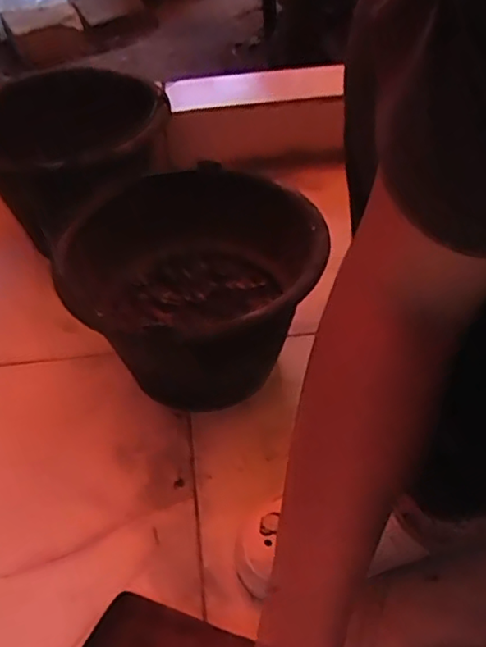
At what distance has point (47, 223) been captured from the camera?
2.549 ft

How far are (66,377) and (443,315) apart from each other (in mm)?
525

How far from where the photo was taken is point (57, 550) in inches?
22.27

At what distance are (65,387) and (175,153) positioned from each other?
15.89 inches

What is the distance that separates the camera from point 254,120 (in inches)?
36.91

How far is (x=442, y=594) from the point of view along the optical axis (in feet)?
1.743

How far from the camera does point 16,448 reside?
64.6 centimetres

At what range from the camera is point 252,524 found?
535 millimetres

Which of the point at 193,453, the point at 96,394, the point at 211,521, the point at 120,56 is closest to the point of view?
the point at 211,521

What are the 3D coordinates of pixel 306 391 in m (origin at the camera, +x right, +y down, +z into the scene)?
(0.039, 0.043, 0.359)

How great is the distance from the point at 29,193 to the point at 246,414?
37.5 centimetres

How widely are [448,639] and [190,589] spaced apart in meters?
0.241

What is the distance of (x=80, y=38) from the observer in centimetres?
171.5

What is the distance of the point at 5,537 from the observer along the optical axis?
0.576 metres

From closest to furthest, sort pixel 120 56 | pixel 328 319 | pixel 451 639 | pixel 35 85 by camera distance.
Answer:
1. pixel 328 319
2. pixel 451 639
3. pixel 35 85
4. pixel 120 56

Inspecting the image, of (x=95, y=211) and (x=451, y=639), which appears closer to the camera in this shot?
(x=451, y=639)

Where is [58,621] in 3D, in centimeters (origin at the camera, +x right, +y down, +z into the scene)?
(-17.3, 27.9, 51.6)

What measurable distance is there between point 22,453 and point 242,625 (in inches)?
12.17

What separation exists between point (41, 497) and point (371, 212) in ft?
1.524

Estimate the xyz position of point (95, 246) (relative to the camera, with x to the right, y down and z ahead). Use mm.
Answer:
(-163, -82, 663)

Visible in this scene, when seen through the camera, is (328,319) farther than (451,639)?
No

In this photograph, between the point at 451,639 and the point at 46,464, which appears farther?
the point at 46,464

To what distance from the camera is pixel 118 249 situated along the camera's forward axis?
68.5cm
